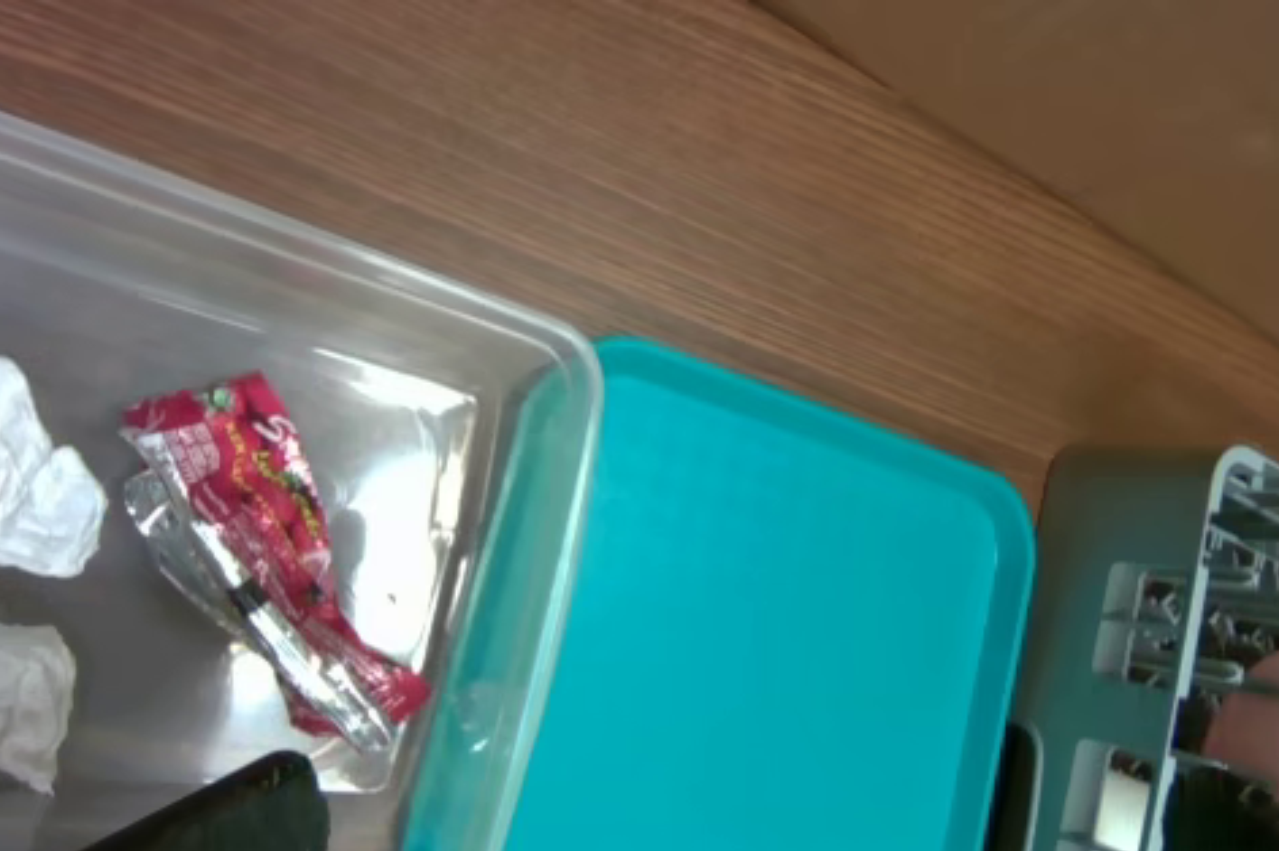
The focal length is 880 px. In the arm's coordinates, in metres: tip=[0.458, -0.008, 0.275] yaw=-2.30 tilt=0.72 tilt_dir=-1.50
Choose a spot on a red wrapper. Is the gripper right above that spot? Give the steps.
Red wrapper: pixel (218, 432)
Spot straight below the gripper: (360, 596)
Offset right in the image ≈ -0.048 m
Offset up in the image ≈ 0.057 m
Image right, in the arm's axes = (cos(yaw), sin(yaw)) = (cos(-2.30), sin(-2.30)) = (-0.666, -0.746)
Image up, in the arm's axes = (-sin(yaw), cos(yaw)) = (0.746, -0.666)
Move = offset right × image right + offset up × image up = -0.048 × (-0.666, -0.746) + 0.057 × (0.746, -0.666) = (0.074, -0.002) m
Target = tip + move = (0.458, -0.008) + (0.074, -0.002) = (0.532, -0.010) m
Distance to move = √(0.074² + (-0.002)²) = 0.074 m
Lined up (within 0.02 m)? 0.074 ≥ 0.02, so no
